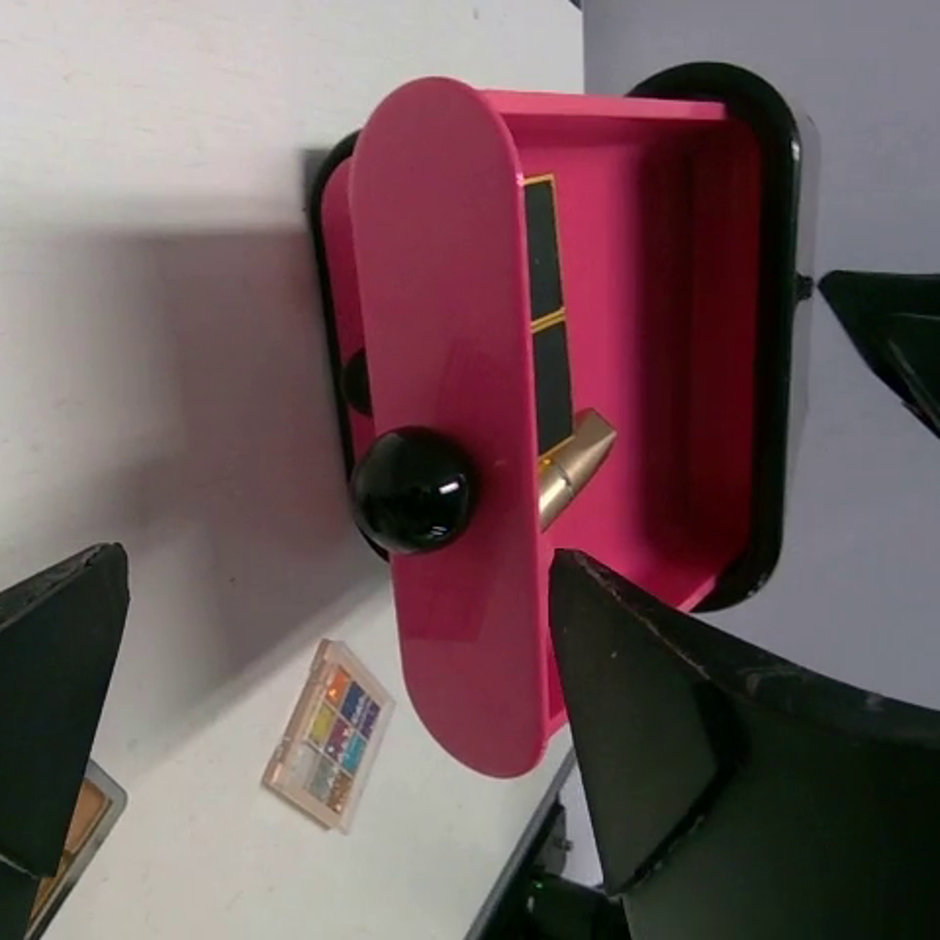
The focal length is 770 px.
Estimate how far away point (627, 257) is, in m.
0.268
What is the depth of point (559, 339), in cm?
21.0
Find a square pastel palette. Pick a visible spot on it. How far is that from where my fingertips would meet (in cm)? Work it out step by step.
Where the fingertips would meet: at (333, 564), depth ≈ 14.9 cm
Square pastel palette: at (326, 752), depth ≈ 36.0 cm
Ahead = object depth − fingertip depth = 36.0 − 14.9 = 21.1 cm
Right of the fingertips ≈ -1.1 cm
Down from the fingertips ≈ 11.2 cm
Straight-line distance = √(ahead² + right² + down²) = √(21.1² + (-1.1)² + 11.2²) = 23.9 cm
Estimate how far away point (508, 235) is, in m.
0.160
